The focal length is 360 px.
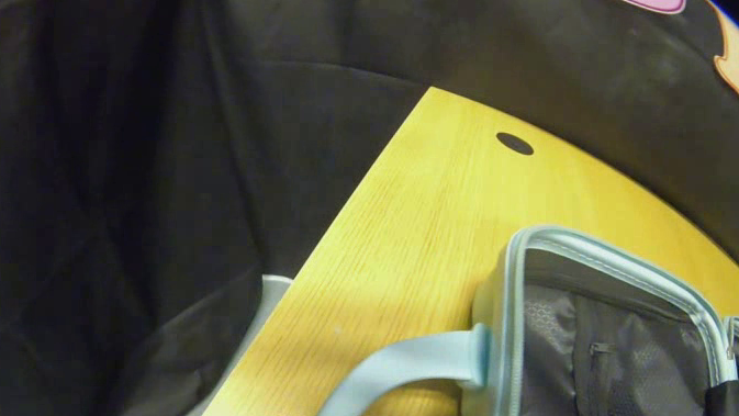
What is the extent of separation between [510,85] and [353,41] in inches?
10.04

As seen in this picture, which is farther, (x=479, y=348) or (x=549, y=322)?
(x=549, y=322)

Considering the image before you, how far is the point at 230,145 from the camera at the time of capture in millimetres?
656

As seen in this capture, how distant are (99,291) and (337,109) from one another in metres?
0.56

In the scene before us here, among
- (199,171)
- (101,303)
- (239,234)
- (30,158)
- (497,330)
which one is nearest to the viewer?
(497,330)

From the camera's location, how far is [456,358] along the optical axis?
0.13m

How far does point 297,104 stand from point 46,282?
0.54 metres

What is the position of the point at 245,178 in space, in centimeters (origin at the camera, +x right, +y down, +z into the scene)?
(-26.4, -8.0, 72.7)

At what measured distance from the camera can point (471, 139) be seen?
1.377ft

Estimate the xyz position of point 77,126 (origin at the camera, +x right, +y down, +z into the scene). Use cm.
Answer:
(-37.7, -15.4, 34.4)

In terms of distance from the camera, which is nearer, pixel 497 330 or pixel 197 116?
pixel 497 330

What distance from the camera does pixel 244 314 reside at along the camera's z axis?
80.3 cm

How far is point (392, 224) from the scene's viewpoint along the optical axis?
0.893ft

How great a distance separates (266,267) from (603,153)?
2.896ft

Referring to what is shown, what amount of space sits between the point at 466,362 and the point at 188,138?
0.61 m

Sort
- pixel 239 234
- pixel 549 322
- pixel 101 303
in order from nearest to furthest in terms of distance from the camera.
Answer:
pixel 549 322, pixel 101 303, pixel 239 234

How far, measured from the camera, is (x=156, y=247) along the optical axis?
0.58 meters

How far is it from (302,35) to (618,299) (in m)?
0.58

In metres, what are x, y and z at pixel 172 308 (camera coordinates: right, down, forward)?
(-0.443, 0.246, 0.671)

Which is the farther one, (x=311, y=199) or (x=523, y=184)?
(x=311, y=199)

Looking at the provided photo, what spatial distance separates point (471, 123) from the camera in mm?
464

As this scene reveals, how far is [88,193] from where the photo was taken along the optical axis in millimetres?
400

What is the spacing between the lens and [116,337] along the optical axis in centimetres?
50.9
